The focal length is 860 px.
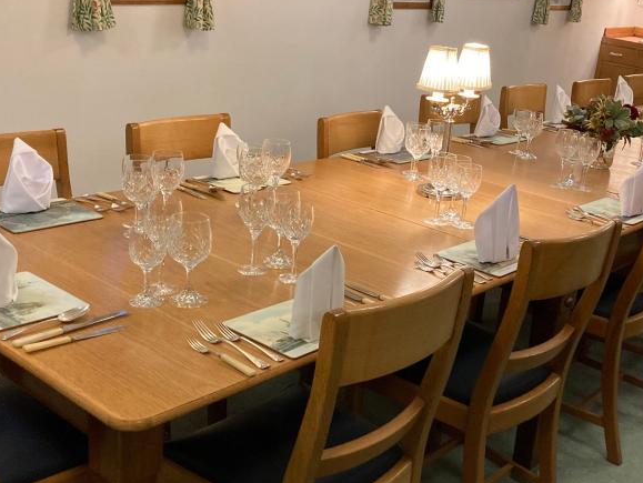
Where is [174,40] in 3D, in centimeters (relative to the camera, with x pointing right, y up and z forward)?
(-74, 101, 439)

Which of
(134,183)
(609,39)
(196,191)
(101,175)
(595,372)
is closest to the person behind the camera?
(134,183)

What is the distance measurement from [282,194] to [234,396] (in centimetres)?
85

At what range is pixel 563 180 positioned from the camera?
320 centimetres

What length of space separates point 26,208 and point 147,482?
1.01 metres

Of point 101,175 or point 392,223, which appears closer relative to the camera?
point 392,223

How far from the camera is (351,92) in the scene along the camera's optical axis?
5526 millimetres

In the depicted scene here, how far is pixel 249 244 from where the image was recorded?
2.28 meters

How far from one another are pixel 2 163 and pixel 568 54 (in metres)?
5.92

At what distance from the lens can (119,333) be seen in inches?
68.5

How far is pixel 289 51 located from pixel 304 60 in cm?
15

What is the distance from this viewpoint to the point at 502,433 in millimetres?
2918

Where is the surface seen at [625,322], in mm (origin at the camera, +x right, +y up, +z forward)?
(980, -261, 2718)

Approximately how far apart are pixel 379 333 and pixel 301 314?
28 centimetres

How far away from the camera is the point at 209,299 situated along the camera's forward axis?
1.93 m

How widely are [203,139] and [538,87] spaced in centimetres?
222

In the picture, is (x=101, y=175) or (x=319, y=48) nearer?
(x=101, y=175)

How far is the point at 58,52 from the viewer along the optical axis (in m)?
3.93

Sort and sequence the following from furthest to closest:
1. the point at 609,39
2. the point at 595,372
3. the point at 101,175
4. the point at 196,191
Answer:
1. the point at 609,39
2. the point at 101,175
3. the point at 595,372
4. the point at 196,191

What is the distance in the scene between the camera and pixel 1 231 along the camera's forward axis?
7.38 feet

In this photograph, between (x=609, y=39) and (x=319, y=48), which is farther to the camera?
(x=609, y=39)

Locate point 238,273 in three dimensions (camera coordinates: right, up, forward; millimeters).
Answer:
(-199, -77, 2080)

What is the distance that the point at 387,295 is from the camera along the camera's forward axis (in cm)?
200
